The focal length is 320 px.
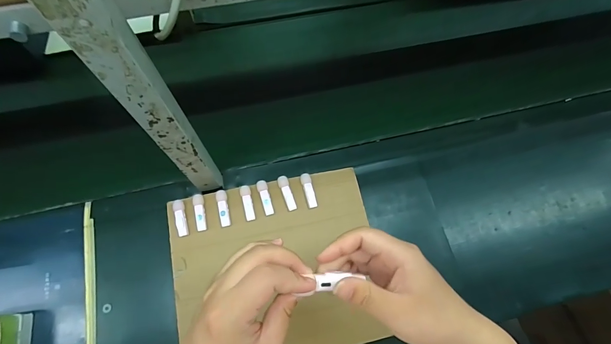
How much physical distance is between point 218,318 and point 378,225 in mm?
490

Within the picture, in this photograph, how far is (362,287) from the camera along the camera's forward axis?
0.238 meters

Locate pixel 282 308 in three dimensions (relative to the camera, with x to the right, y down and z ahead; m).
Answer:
(-0.018, 0.104, 0.243)

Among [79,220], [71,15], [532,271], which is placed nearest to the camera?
[71,15]

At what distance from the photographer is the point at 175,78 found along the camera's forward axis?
75.2cm

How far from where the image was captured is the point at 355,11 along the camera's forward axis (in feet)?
2.546

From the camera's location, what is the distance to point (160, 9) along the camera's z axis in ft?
0.951

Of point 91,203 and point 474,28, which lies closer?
point 91,203

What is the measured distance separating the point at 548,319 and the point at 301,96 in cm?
116.3

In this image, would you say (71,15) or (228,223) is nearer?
(71,15)

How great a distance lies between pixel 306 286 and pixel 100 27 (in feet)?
0.831

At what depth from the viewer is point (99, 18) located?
0.243 meters

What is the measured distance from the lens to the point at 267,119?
82.7 cm

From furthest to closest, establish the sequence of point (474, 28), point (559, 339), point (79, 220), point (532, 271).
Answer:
point (559, 339), point (474, 28), point (532, 271), point (79, 220)

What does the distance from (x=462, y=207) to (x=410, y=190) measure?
0.354 ft

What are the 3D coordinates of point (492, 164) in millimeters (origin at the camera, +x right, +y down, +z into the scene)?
(423, -18, 725)

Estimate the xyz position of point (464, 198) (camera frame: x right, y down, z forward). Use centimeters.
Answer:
(33.5, 5.5, 67.4)

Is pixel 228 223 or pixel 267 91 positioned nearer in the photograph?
pixel 228 223

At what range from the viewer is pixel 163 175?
680 millimetres

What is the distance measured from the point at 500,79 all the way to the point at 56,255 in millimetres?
1035

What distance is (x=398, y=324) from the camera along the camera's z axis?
24.3 cm

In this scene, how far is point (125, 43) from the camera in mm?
274

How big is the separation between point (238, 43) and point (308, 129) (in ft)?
0.911
